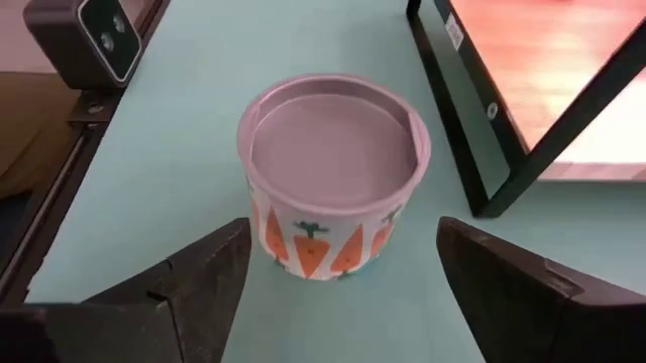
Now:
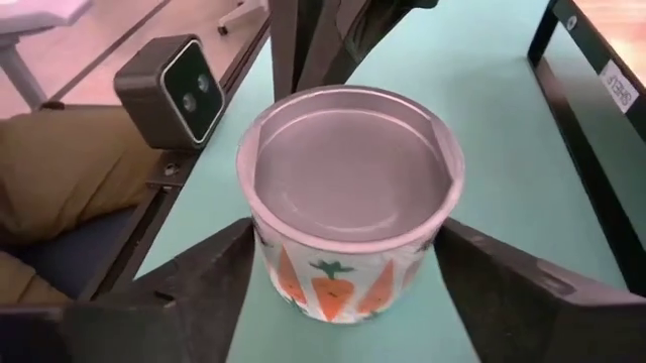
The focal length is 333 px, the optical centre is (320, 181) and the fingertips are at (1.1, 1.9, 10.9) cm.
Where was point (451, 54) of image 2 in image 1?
[346, 8]
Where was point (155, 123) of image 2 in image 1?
[76, 60]
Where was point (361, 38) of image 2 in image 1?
out of view
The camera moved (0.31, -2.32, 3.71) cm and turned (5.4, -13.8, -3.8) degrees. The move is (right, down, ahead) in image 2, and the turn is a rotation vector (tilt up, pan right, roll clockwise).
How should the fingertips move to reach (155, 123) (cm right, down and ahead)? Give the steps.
Same point in image 1: (76, 60)
Lens distortion: small
With the camera's turn undone = (76, 60) rotated by (-5.4, 13.8, 3.8) degrees = (193, 96)
Shift in x = 193 - 155 = 38 px
Pixels from centre = 193 - 320 = -127 px
Depth = (focal length * move right - pixels from centre * move ahead) / shift = (333 * 0.31 - (-127) * 3.71) / 38 = (103.23 - (-471.17)) / 38 = 574.4 / 38 = 15.1 cm
Right of the camera = (x - centre x) * depth / focal length = (155 - 320) * 15.1 / 333 = -7.5 cm
Down from the camera = (y - centre y) * depth / focal length = (123 - 181) * 15.1 / 333 = -2.6 cm
Offset = (right, down, depth) - fingertips = (-7.5, -2.6, 15.1) - (1.1, 1.9, 10.9) = (-8.6, -4.5, 4.2) cm
Between the fingers? no
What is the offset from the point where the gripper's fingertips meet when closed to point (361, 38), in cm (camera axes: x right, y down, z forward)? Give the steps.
Same point in image 1: out of view, so can't triangulate
Estimated depth ≈ 12.3 cm
Right of the camera = (x - centre x) * depth / focal length = (361 - 320) * 12.3 / 333 = 1.5 cm
Down from the camera = (y - centre y) * depth / focal length = (38 - 181) * 12.3 / 333 = -5.3 cm
Offset = (right, down, depth) - fingertips = (1.5, -5.3, 12.3) - (1.1, 1.9, 10.9) = (0.4, -7.2, 1.4) cm
Between the fingers? no
